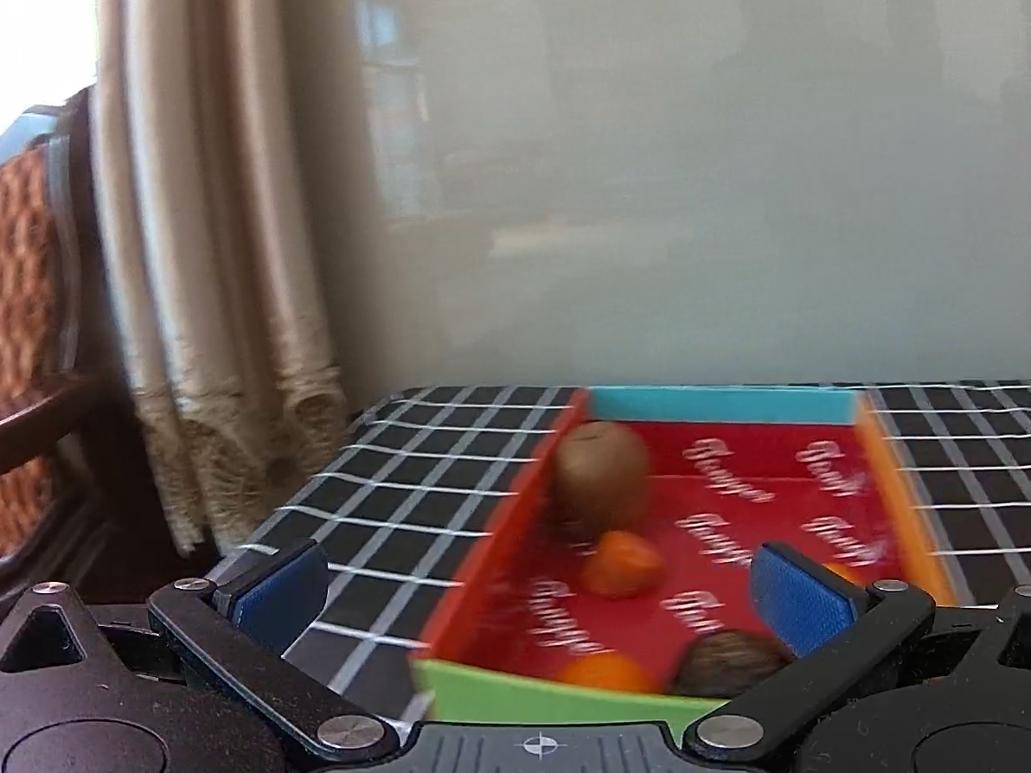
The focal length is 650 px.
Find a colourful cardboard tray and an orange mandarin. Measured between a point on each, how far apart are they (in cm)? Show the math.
Colourful cardboard tray: pixel (516, 520), depth ≈ 26.6 cm
Orange mandarin: pixel (622, 565), depth ≈ 28.0 cm
Gap across the image ≈ 5.2 cm
Depth gap = 28.0 − 26.6 = 1.4 cm
Total distance = √(gap across the image² + depth gap²) = √(5.2² + 1.4²) = 5.4 cm
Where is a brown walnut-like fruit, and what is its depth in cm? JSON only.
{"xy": [728, 660], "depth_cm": 19.9}
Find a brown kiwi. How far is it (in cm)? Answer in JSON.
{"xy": [600, 481], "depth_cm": 29.9}
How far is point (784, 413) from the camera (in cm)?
35.6
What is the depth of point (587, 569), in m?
0.293
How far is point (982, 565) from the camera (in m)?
0.260
